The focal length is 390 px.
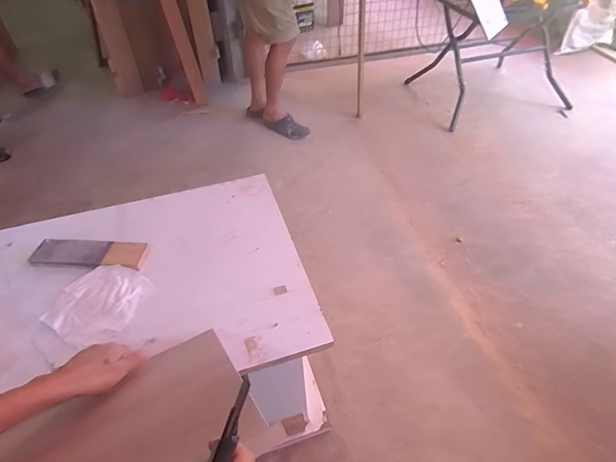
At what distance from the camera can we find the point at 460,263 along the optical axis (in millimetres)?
1627

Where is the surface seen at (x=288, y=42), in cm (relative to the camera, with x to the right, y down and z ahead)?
(-9.2, -88.4, 185.1)

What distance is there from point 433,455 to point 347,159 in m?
1.412

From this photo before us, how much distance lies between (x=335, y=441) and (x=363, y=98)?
6.767 feet

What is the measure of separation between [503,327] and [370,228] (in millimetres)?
632

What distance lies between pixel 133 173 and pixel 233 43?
115.9cm

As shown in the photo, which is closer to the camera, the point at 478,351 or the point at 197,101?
the point at 478,351

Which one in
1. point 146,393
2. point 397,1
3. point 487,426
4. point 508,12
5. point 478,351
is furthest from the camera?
point 397,1

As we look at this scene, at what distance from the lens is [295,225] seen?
1597mm

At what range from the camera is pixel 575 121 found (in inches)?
91.69

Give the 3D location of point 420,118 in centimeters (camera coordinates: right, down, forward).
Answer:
(67.8, -67.8, 238.2)

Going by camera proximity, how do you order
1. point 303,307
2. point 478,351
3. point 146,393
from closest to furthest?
point 146,393 → point 303,307 → point 478,351

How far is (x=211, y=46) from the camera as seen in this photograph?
246.2cm

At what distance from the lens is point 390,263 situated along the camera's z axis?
1582mm

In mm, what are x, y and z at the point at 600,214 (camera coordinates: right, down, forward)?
(1322, -74, 1781)

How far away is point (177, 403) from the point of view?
512 mm

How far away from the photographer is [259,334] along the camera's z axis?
71.2 centimetres

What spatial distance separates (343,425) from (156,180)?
128.0 cm

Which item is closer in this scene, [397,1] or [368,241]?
[368,241]

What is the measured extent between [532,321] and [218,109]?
1966 millimetres

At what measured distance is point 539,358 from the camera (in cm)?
135.1

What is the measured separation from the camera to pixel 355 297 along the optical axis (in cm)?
141.0

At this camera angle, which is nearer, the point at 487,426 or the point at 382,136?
the point at 487,426
